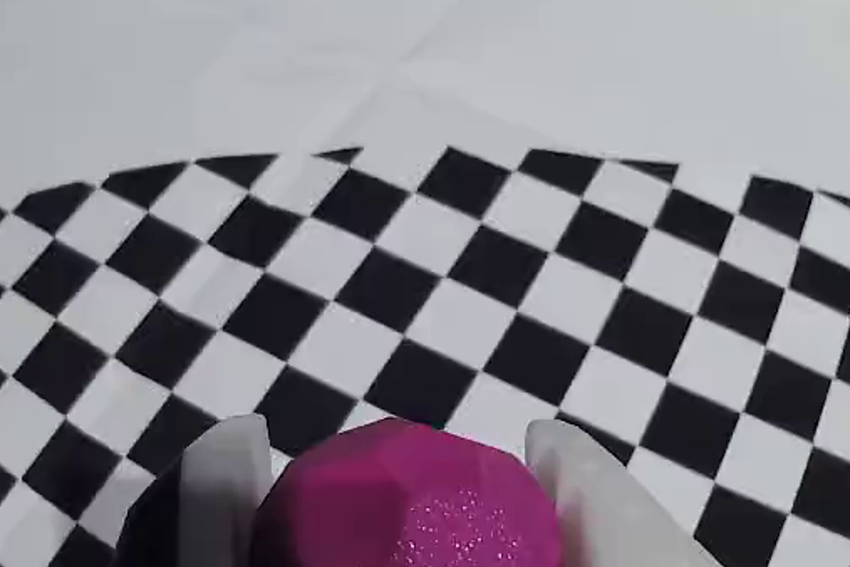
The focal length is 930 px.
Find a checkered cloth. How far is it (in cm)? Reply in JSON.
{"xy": [39, 349], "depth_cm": 21.4}
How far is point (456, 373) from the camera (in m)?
0.214
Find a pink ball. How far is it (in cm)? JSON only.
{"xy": [408, 559], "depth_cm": 8.2}
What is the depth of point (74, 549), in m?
0.185
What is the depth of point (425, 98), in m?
0.268
